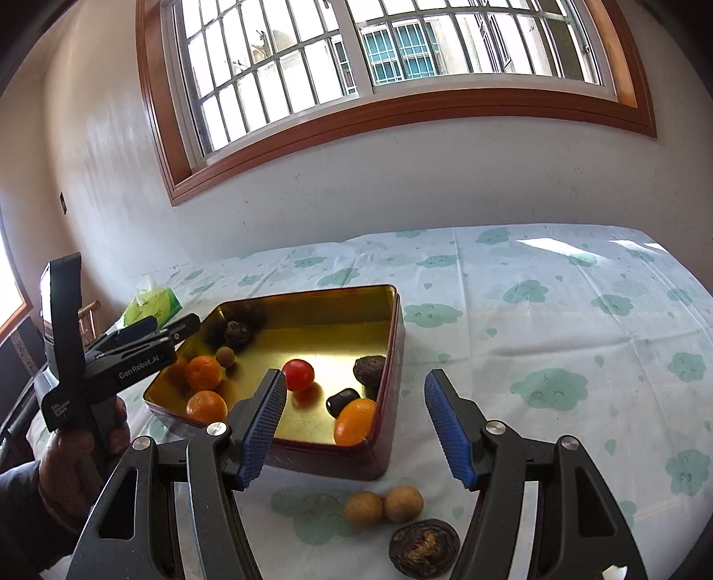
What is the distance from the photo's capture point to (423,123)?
0.48 meters

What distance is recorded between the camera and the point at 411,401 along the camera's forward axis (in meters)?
0.21

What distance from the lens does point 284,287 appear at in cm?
44.5

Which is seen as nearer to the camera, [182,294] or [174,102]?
[182,294]

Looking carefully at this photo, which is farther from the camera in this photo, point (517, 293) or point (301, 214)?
point (301, 214)

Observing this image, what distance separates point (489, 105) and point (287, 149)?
0.49 meters

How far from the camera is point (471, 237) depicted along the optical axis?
0.44 meters

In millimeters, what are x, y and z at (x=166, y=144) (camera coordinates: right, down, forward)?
(-682, -576, 691)

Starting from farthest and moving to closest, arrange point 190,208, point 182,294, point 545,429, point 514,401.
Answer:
point 190,208, point 182,294, point 514,401, point 545,429

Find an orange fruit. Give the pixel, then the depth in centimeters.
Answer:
(355, 422), 16.6 centimeters

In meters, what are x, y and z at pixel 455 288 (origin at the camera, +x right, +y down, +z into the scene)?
(0.123, -0.019, 0.324)

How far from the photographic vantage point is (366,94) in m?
0.55

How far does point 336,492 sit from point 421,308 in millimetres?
216

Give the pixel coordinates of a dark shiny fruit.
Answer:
[342, 400]

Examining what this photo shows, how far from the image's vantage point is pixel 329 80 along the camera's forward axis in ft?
2.12

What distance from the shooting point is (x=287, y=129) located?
56.6 centimetres

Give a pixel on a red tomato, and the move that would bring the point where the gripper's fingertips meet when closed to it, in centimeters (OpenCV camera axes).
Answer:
(299, 375), offset (-5.0, 2.6, 10.3)

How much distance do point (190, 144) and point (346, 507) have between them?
1.16m

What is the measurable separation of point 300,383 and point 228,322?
170 millimetres

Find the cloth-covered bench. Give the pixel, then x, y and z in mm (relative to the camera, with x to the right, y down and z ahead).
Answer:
(557, 312), at (217, 9, 236)

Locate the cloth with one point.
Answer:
(479,535)

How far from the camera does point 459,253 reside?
39.9cm
